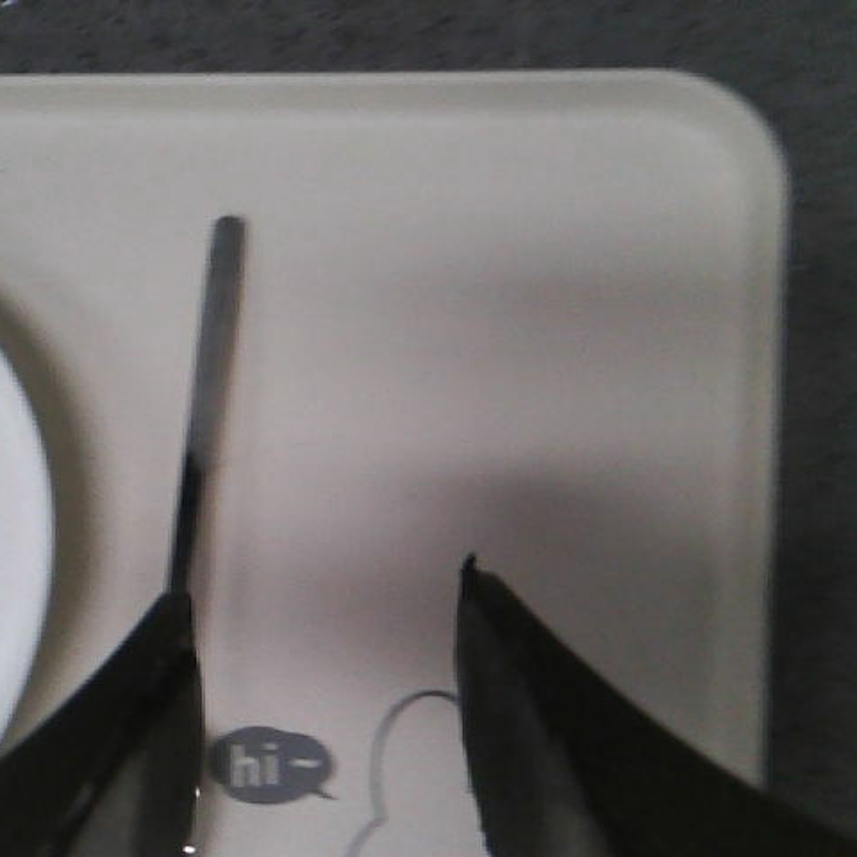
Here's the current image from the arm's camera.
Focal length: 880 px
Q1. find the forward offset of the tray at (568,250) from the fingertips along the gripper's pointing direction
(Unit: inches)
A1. 5.4 inches.

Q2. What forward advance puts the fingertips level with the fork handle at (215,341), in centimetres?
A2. 13.5 centimetres.

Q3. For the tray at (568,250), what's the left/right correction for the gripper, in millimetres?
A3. 64 millimetres to the right.

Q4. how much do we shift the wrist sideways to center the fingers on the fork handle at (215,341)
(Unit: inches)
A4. 1.2 inches to the left.

